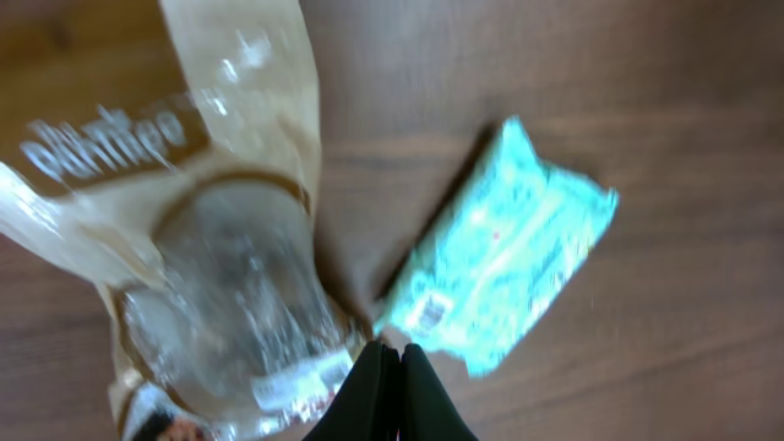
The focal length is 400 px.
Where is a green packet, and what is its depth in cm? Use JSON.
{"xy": [491, 265], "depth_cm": 19.9}
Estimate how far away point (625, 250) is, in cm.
23.6
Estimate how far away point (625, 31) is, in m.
0.19
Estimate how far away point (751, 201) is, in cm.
23.6
